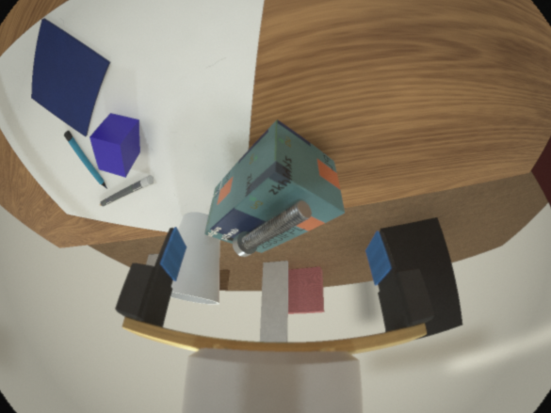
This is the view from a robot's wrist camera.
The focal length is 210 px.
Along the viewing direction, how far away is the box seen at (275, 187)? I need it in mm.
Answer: Roughly 115 mm
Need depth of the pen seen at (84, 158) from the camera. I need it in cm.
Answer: Roughly 14.7 cm
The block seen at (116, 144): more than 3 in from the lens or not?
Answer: Yes
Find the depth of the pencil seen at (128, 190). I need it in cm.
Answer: Roughly 18.9 cm
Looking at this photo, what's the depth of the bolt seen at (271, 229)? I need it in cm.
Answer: Roughly 12.8 cm
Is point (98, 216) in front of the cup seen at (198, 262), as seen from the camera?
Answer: No
